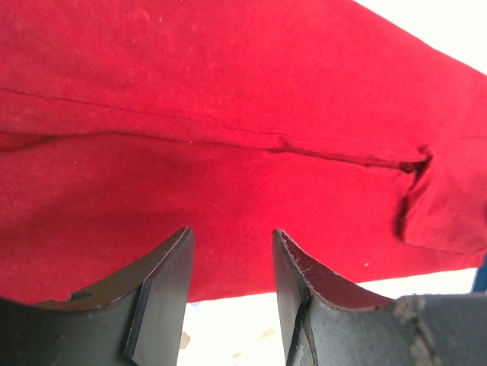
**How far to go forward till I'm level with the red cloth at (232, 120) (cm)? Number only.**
7.9

